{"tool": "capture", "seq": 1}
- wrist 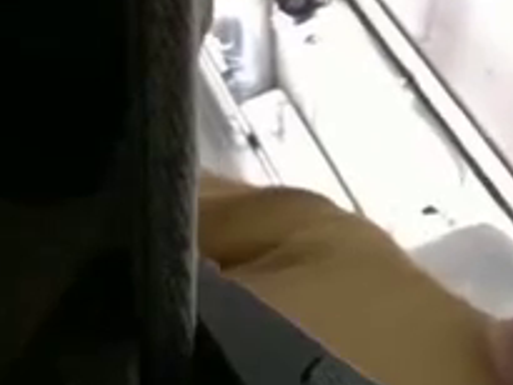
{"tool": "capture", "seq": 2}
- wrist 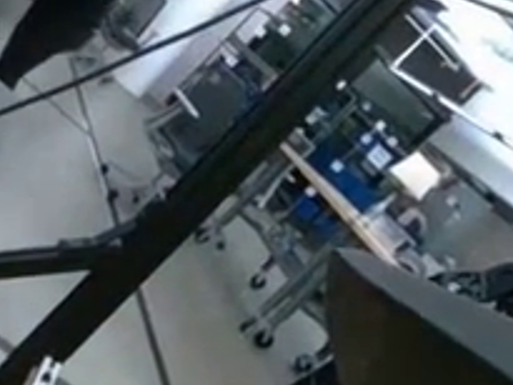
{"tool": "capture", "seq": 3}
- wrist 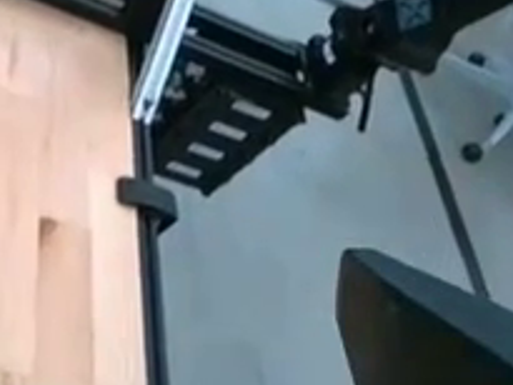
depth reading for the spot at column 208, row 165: 99.1 centimeters
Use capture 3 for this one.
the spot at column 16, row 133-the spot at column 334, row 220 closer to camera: the spot at column 16, row 133
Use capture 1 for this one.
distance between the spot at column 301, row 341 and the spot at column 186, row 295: 1.2 centimeters
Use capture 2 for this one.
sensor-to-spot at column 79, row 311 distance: 76.7 centimeters
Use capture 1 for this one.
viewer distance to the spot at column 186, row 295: 8.2 centimeters
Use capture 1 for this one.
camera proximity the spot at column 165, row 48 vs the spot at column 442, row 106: the spot at column 165, row 48
